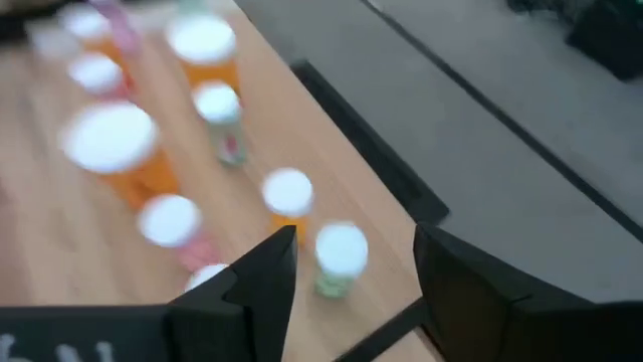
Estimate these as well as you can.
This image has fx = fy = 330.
Q: Tool tip moves 0.8 inches along its heading. Still short of the pink bottle at (171, 219) afterwards?
A: yes
Q: Compute the displacement from the fingertips to the white cap at (108, 140) in the end-effector frame.
A: To bring the fingertips to the white cap at (108, 140), the gripper must move 5.2 inches to the left, 0.6 inches up and 3.1 inches forward.
Q: How far do the fingertips need to slide left or right to match up with the pink bottle at (171, 219)?
A: The lateral shift required before the jaws line up with the pink bottle at (171, 219) is 3.5 inches to the left.
